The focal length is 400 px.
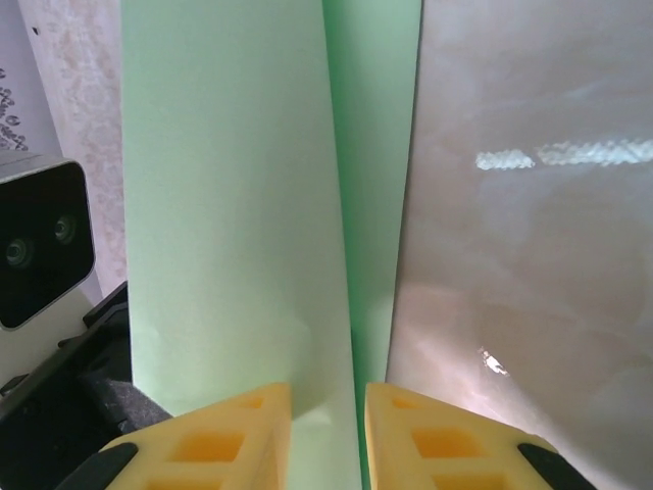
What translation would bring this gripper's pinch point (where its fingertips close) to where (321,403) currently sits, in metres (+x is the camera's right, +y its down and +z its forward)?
(-0.002, 0.004, 0.009)

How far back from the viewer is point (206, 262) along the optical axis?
8.9cm

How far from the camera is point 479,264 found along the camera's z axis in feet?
0.287

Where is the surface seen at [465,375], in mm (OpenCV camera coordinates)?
(34, 31, 98)

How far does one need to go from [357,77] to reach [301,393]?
0.080 meters

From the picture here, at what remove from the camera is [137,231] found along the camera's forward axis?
92 mm

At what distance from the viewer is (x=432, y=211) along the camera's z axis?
0.094 meters

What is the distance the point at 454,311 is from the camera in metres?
0.096

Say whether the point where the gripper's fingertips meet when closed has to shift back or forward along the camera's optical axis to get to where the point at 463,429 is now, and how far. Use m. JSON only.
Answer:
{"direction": "back", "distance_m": 0.025}

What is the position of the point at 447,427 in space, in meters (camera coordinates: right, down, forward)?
(0.021, 0.031, 0.070)

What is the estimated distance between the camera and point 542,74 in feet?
0.226

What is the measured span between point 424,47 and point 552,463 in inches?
3.14

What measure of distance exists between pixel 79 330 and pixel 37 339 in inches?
0.72

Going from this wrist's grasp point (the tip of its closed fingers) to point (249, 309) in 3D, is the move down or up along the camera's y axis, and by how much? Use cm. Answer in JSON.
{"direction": "up", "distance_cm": 2.1}

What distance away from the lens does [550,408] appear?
8.3 centimetres

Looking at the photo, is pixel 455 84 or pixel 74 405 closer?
pixel 455 84

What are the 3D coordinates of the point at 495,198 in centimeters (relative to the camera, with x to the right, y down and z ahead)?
(3.4, -1.0, 8.1)

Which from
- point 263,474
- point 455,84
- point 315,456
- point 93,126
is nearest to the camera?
point 263,474

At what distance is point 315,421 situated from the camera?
103mm

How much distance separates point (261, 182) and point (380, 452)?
0.188 feet

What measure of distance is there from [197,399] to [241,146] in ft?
0.209

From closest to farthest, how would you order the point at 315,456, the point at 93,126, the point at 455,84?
the point at 455,84
the point at 315,456
the point at 93,126

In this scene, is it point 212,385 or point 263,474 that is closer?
point 263,474

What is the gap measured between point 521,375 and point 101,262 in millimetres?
504

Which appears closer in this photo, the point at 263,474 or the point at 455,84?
the point at 263,474

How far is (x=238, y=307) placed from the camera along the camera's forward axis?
93 mm

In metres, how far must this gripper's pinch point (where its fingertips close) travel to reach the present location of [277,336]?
0.019
